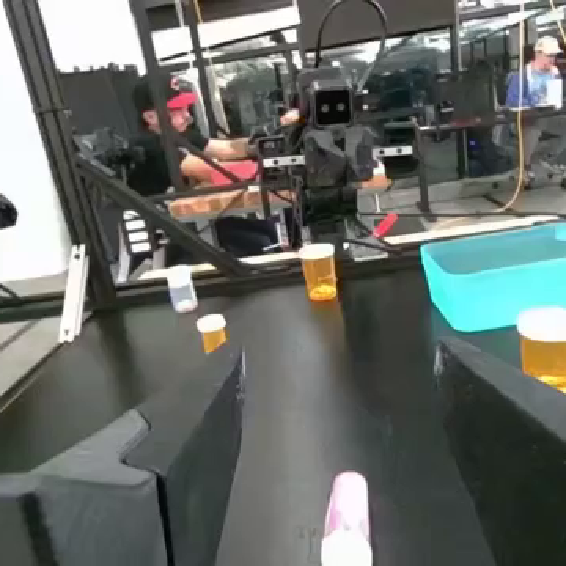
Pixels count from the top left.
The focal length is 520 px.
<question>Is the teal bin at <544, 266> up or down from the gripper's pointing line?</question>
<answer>down</answer>
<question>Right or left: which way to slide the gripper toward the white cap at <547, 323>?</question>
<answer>right</answer>
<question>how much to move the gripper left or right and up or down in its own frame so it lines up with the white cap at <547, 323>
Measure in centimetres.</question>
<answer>17.0 to the right, then 10.8 down</answer>
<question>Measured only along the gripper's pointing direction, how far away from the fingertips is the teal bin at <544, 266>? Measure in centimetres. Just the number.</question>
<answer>37.4</answer>
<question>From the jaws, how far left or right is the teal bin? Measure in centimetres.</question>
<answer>22.4 to the right</answer>
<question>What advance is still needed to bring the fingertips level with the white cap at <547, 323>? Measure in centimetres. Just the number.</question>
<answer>24.7</answer>
